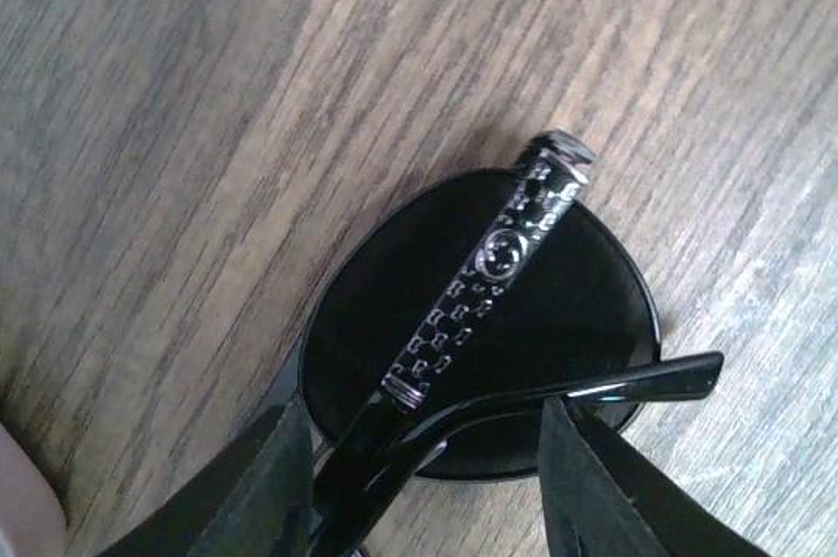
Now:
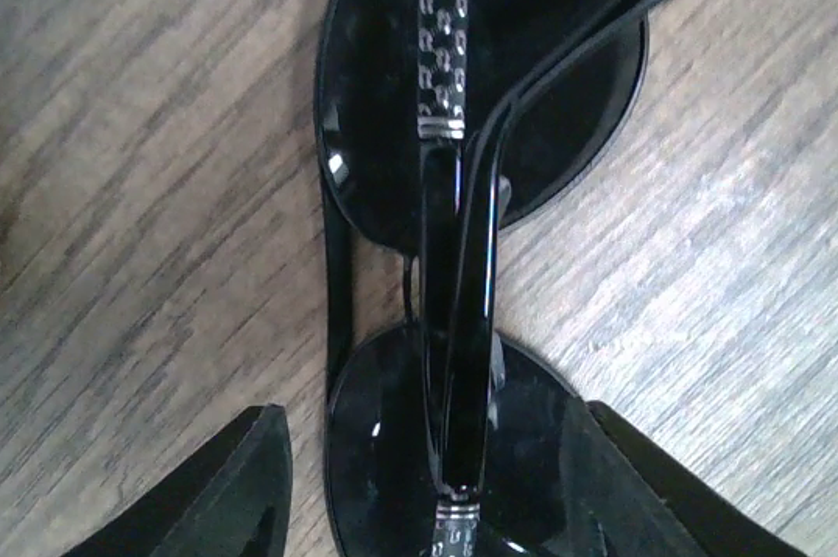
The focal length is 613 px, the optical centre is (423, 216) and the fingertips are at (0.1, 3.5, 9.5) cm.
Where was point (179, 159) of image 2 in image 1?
[192, 392]
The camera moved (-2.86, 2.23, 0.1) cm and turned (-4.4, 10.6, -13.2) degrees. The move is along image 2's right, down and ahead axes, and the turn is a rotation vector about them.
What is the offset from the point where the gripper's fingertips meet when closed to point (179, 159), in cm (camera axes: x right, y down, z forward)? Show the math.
In image 1: (192, 392)
Lens distortion: small
With the camera's turn undone = (192, 392) rotated by (4.4, -10.6, 13.2) degrees = (24, 282)
Disparity in x = 24 − 179 = -155 px
Pixels from centre = 24 − 423 = -399 px
Depth = (focal length × move right − pixels from centre × move ahead) / disparity = (613 × (-2.86) − (-399) × 0.1) / (-155) = (-1753.18 − (-39.9)) / (-155) = -1713.28 / (-155) = 11.1 cm
Right of the camera = (x − centre x) × depth / focal length = (179 − 423) × 11.1 / 613 = -4.4 cm
Down from the camera = (y − centre y) × depth / focal length = (159 − 216) × 11.1 / 613 = -1.0 cm
Offset = (right, down, depth) − fingertips = (-4.4, -1.0, 11.1) − (0.1, 3.5, 9.5) = (-4.5, -4.5, 1.6) cm
If I closed now, would that point be between the fingertips? no
